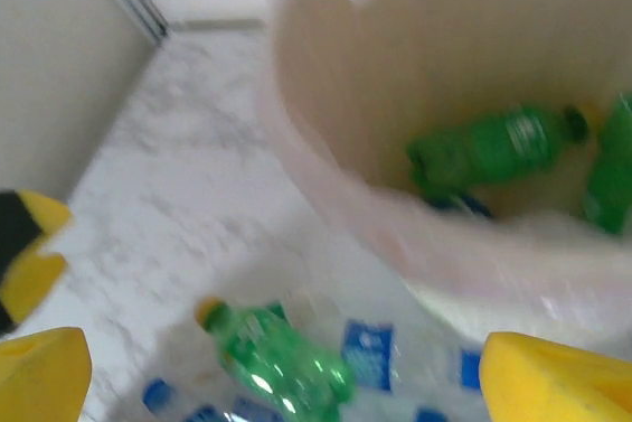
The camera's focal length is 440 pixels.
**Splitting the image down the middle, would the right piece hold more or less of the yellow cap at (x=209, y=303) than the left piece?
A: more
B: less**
B

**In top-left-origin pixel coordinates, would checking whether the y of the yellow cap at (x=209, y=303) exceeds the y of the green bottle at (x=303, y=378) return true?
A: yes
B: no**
B

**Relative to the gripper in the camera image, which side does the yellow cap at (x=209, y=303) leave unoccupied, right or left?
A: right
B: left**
A

